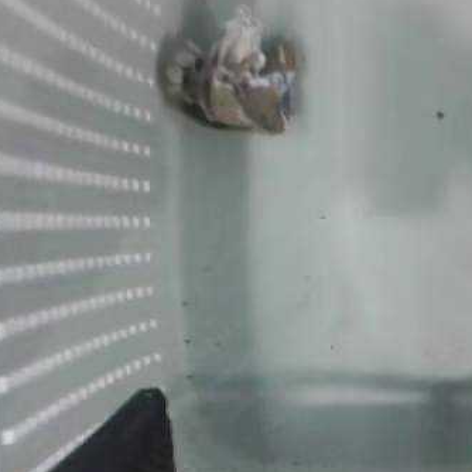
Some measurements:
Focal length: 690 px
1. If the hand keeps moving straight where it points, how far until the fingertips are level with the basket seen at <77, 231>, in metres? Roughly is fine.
0.07 m
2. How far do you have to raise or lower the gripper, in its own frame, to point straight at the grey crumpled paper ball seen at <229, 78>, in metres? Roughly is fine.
0.04 m up
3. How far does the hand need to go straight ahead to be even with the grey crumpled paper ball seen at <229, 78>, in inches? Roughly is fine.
4 in
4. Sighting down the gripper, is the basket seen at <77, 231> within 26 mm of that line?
no
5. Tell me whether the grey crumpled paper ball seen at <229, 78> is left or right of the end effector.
left
